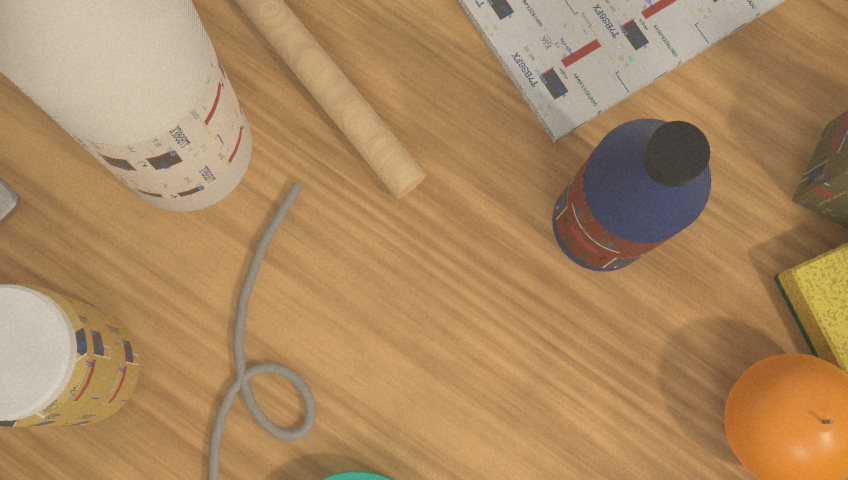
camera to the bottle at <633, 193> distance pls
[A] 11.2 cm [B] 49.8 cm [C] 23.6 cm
[B]

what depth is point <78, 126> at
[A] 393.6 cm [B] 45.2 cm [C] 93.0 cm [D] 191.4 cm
[B]

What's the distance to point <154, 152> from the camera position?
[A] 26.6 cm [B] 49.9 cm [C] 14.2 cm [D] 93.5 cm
[B]

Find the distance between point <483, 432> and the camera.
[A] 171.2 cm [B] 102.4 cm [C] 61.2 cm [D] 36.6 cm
[C]

